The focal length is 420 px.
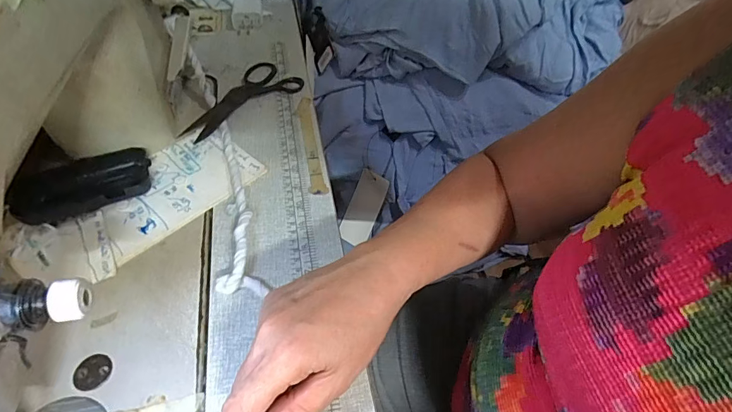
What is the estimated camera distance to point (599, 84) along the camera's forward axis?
0.942 ft

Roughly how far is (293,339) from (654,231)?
0.662ft

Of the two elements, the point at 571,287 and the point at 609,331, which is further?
the point at 571,287

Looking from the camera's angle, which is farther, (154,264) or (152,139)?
(152,139)

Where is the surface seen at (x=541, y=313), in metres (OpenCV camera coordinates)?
(0.117, 0.071, 0.276)

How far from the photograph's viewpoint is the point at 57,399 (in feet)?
0.913

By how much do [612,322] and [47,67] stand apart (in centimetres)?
34.8

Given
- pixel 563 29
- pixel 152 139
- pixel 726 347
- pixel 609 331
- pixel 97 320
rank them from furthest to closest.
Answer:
pixel 563 29, pixel 152 139, pixel 97 320, pixel 609 331, pixel 726 347

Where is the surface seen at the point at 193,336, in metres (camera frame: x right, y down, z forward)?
(-0.130, 0.098, 0.312)

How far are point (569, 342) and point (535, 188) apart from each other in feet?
0.416

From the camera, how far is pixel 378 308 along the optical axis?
0.823ft

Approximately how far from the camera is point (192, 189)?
40.2cm

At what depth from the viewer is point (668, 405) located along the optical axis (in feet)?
0.660

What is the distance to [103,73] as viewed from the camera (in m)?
0.350

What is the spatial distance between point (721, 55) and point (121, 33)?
0.420 meters

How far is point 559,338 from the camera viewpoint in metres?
0.258

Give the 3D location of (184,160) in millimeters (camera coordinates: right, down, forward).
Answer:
(-187, -46, 427)

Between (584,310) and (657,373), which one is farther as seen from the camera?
(584,310)

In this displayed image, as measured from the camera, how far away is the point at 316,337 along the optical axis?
22.7cm

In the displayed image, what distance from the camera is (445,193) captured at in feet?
1.144

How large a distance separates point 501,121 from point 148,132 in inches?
17.29

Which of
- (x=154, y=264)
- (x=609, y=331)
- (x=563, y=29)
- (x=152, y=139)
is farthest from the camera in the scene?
(x=563, y=29)

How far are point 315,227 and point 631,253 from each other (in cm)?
24.7
